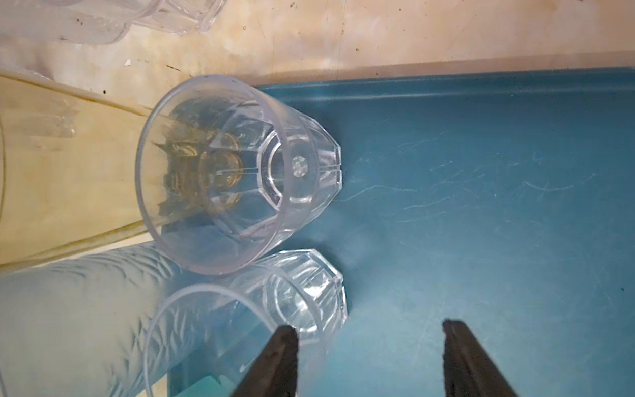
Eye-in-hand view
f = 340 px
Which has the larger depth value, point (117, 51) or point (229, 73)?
Point (117, 51)

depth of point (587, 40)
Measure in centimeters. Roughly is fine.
17cm

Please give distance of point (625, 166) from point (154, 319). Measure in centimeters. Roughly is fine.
26cm

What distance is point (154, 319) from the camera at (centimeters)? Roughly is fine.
19cm

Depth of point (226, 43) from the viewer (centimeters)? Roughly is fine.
27cm

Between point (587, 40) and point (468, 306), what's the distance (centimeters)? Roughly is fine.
16cm

